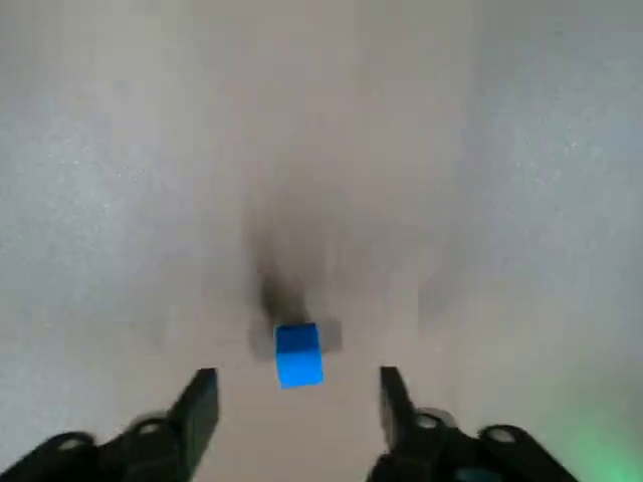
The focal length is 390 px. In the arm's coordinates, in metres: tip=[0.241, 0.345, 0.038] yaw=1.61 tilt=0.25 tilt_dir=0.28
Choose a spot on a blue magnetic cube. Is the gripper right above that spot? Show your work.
Blue magnetic cube: at (297, 355)
Going straight down, the gripper lands at: (301, 362)
Gap right in the picture ≈ -0.001 m
Gap up in the picture ≈ 0.004 m
Picture right, in the arm's axes = (cos(yaw), sin(yaw)) = (cos(1.61), sin(1.61)) = (-0.039, 0.999)
Picture up, in the arm's axes = (-sin(yaw), cos(yaw)) = (-0.999, -0.039)
Move = gap right × picture right + gap up × picture up = -0.001 × (-0.039, 0.999) + 0.004 × (-0.999, -0.039) = (-0.004, -0.001) m
Goal = tip + move = (0.241, 0.345) + (-0.004, -0.001) = (0.237, 0.344) m
Distance to move = √((-0.004)² + (-0.001)²) = 0.004 m
Lined up (within 0.02 m)? 0.004 < 0.02, so yes
